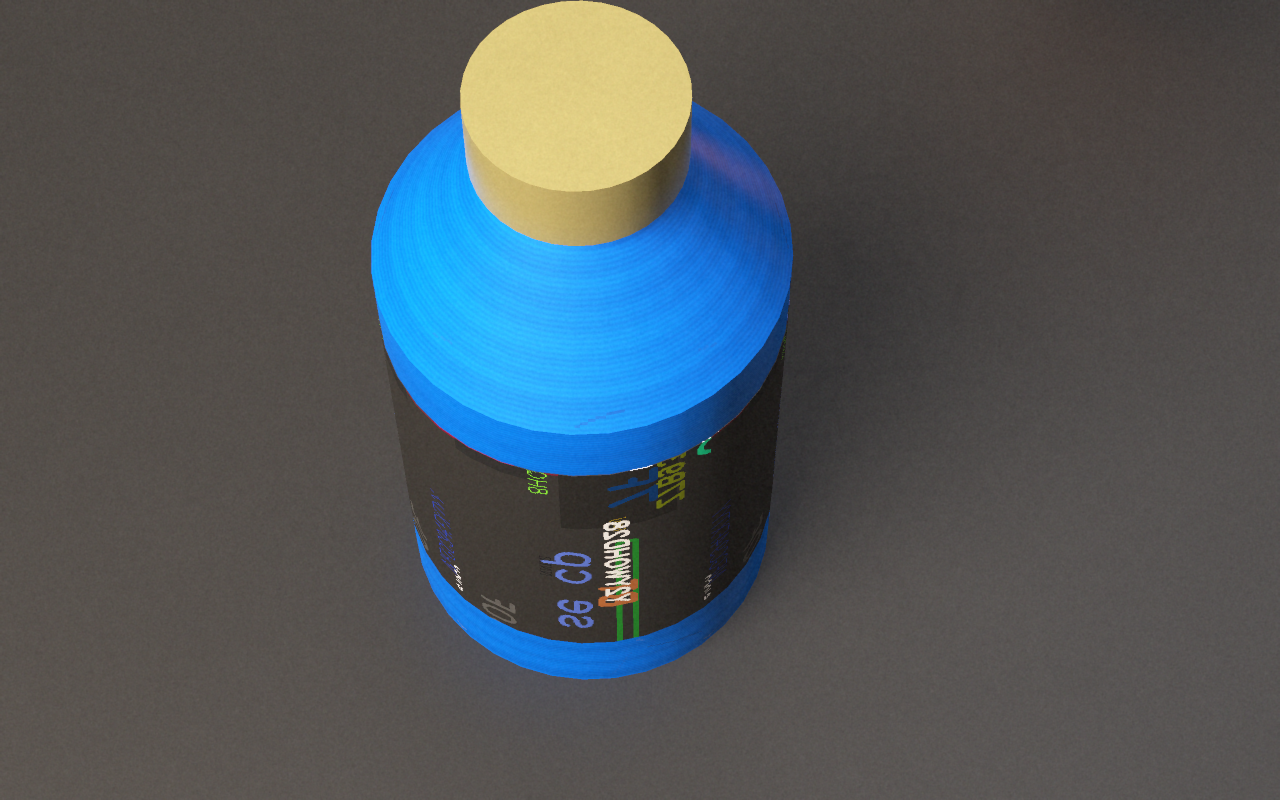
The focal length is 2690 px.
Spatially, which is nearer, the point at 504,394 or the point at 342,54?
the point at 504,394

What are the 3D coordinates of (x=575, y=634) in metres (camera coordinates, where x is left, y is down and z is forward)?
(0.010, 0.037, 0.425)

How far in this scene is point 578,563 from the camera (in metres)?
0.40

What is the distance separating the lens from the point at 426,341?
0.37m

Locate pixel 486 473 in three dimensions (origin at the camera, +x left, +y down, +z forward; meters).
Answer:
(0.022, 0.010, 0.384)

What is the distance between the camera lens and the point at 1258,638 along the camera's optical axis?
44.5 centimetres

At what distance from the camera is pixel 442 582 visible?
1.433 ft

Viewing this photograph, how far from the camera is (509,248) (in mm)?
356

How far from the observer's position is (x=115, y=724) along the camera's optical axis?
43.8cm

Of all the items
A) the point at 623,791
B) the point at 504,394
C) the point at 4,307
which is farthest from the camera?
the point at 4,307

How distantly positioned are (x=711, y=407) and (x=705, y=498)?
0.03 meters

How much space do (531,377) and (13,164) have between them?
16.6 centimetres

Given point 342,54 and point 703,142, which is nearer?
point 703,142

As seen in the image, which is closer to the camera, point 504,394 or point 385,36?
point 504,394

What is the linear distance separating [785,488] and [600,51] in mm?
127

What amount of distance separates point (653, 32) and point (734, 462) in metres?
0.07

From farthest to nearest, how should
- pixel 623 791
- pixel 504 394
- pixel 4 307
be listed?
pixel 4 307 → pixel 623 791 → pixel 504 394

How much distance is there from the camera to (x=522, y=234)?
1.164 ft

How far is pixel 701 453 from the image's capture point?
0.38m

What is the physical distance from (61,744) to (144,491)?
0.154 feet

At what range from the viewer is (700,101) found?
0.50 meters

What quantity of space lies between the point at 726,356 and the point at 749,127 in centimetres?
13.3

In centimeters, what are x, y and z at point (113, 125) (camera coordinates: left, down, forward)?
(9.7, -5.0, 49.4)
